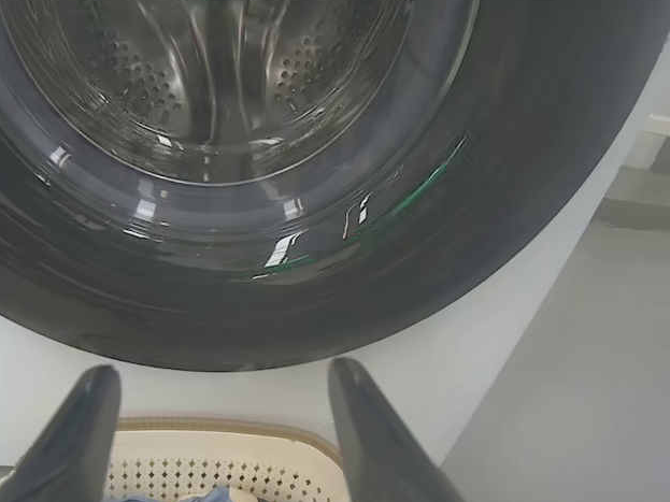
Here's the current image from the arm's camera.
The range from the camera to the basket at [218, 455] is 18.2 in.
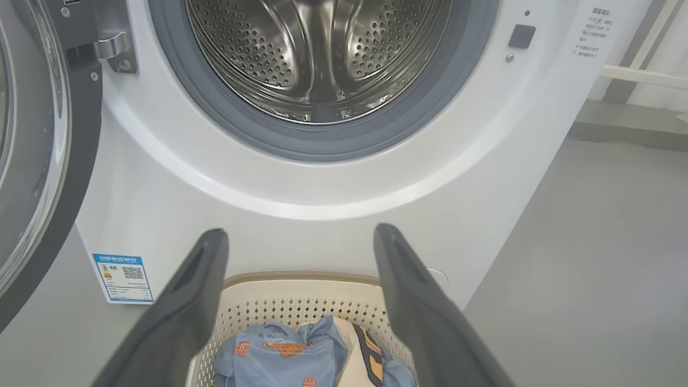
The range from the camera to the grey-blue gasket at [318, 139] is 17.3 in.
